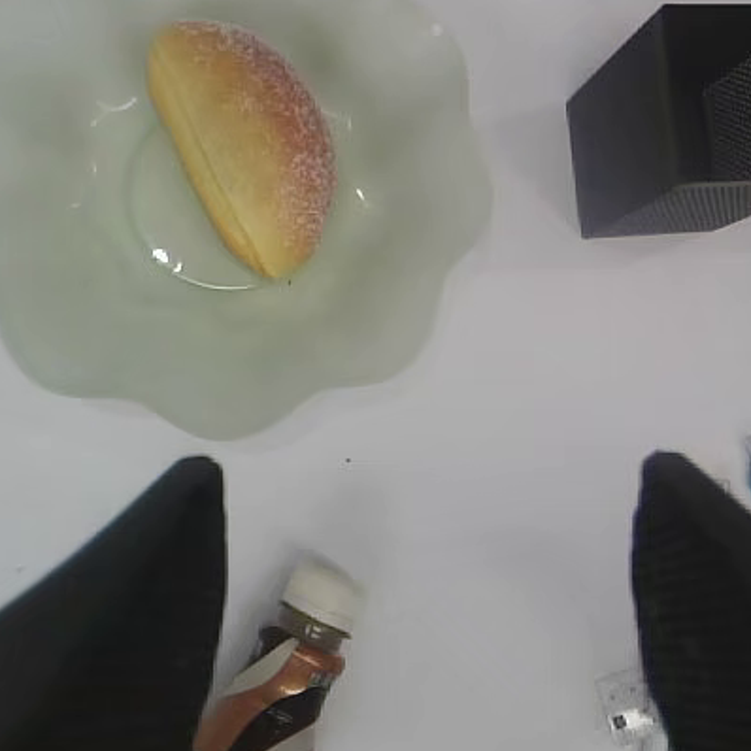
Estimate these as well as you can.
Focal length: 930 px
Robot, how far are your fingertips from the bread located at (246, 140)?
0.273 m
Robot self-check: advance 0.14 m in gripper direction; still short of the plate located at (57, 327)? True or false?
true
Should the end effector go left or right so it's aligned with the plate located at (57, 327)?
left
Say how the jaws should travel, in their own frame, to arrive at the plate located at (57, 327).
0.144 m to the left, then 0.078 m down, then 0.234 m forward
